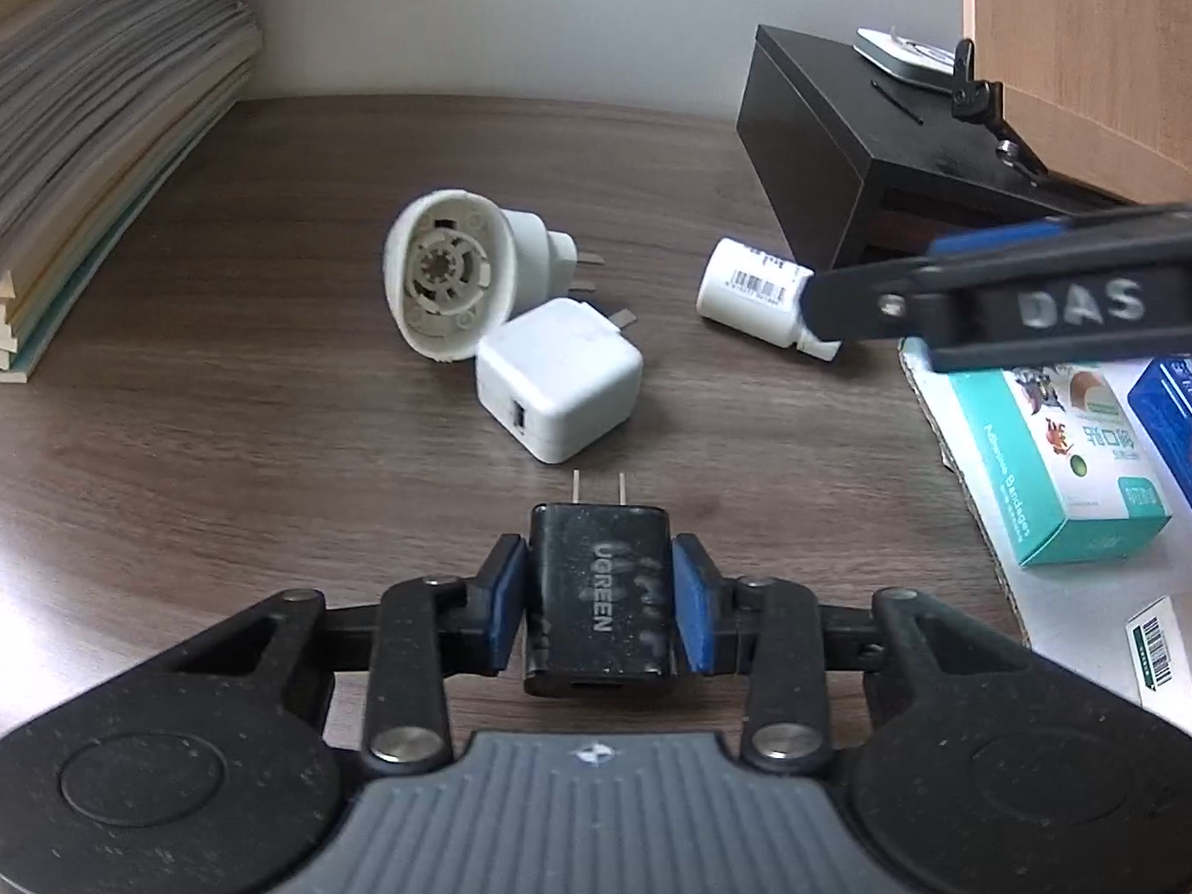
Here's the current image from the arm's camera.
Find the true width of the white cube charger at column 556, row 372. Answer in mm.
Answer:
48 millimetres
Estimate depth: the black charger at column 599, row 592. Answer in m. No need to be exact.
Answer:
0.14 metres
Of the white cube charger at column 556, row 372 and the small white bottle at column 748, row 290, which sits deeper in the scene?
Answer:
The small white bottle
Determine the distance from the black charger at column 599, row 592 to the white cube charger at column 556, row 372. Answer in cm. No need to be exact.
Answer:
7 centimetres
